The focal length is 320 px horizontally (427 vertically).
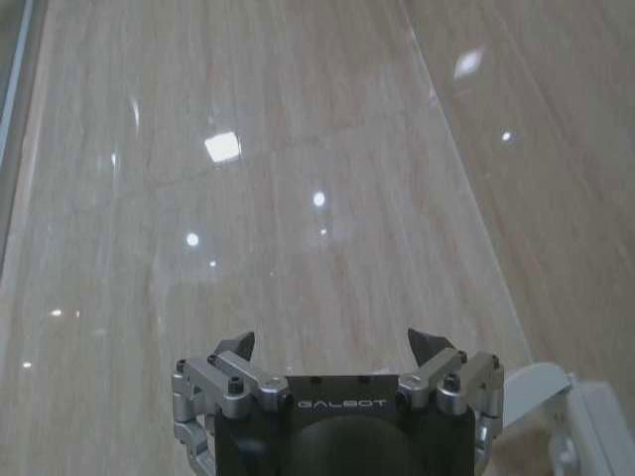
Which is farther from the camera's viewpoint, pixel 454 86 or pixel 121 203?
pixel 121 203

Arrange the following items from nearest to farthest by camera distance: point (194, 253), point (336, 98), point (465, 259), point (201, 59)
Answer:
point (465, 259) → point (194, 253) → point (336, 98) → point (201, 59)

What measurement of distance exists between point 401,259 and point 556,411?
0.939 ft

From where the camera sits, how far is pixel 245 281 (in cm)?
64.5

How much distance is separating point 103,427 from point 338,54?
2.610 feet

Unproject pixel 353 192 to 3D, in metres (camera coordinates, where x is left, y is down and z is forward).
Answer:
(-0.066, -0.080, 0.687)

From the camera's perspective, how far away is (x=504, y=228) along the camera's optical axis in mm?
576

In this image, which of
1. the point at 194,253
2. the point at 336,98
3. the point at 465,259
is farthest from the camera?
the point at 336,98

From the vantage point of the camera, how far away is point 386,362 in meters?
0.55

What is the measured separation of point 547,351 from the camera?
50.7 cm

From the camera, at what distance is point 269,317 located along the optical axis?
609 millimetres

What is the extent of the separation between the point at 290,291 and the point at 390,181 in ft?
0.89

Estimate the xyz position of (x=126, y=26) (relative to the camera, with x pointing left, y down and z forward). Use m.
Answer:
(0.593, -0.492, 0.971)

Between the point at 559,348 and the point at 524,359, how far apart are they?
0.185 ft

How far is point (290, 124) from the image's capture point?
779mm

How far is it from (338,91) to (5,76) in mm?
934

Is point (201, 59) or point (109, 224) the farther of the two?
point (201, 59)

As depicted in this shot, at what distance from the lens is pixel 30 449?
578mm

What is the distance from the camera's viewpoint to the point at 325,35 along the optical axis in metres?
0.86

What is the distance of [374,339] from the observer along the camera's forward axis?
1.868ft

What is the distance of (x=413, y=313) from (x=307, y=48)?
1.943 ft

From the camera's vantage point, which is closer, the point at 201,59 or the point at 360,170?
the point at 360,170

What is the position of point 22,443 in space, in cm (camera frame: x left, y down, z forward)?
(54.5, 27.3, 58.5)
